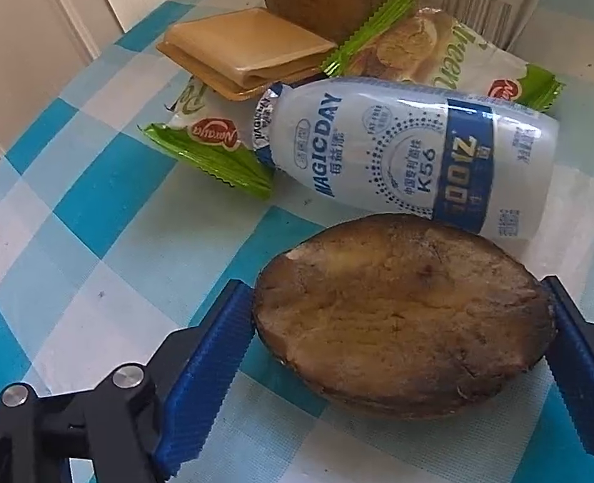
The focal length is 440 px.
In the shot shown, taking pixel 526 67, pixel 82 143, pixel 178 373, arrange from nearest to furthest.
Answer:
1. pixel 178 373
2. pixel 526 67
3. pixel 82 143

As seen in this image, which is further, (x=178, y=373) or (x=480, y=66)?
(x=480, y=66)

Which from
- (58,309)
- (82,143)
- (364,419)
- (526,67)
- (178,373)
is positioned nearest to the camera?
(178,373)

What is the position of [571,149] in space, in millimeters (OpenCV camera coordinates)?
(102, -32, 139)

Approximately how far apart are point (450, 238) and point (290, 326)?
4.8cm

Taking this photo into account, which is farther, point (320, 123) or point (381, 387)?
point (320, 123)

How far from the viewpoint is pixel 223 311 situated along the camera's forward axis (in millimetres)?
109

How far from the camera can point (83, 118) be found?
0.788 ft

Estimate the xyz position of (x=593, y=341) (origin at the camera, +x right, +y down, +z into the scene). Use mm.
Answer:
(62, 24, 78)

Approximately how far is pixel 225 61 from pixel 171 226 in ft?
0.22

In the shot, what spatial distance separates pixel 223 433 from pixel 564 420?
9.8 centimetres

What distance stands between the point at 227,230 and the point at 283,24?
0.09 meters

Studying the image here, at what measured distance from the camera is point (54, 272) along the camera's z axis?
181 millimetres

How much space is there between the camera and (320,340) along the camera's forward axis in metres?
0.11

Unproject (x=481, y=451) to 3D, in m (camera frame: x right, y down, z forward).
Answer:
(0.046, 0.059, 0.102)

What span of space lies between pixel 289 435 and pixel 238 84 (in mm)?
117

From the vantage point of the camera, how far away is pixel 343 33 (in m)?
0.17

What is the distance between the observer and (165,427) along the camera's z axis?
77mm

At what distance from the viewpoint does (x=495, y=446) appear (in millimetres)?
101

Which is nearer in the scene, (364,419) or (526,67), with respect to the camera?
(364,419)

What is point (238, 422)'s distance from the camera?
0.13 metres

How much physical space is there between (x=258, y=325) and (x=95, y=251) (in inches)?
3.89

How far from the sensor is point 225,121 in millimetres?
157
